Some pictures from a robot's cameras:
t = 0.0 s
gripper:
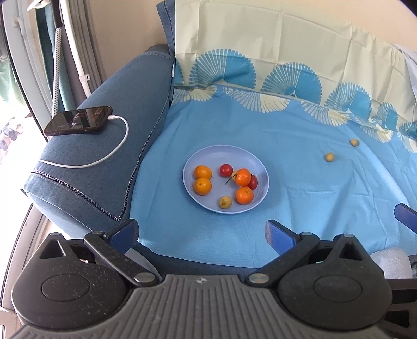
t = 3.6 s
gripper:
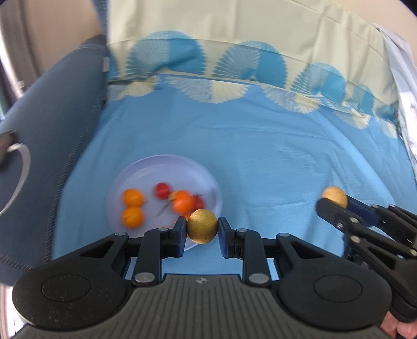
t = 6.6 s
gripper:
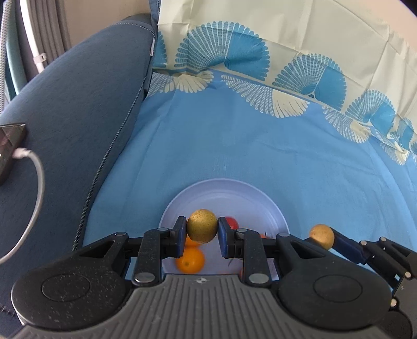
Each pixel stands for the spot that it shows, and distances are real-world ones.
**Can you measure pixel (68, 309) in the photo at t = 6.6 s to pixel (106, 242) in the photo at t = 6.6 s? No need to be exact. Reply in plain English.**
My estimate is 5 cm.

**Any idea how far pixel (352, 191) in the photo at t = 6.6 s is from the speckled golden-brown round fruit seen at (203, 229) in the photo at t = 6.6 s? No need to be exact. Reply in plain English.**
My estimate is 41 cm.

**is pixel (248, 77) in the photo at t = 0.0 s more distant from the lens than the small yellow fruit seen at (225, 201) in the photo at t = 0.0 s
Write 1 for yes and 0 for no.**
1

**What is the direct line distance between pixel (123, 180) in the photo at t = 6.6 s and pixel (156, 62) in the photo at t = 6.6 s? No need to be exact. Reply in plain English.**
About 34 cm apart.

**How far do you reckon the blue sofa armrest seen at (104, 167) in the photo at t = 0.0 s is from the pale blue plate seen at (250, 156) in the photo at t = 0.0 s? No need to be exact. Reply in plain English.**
About 33 cm.

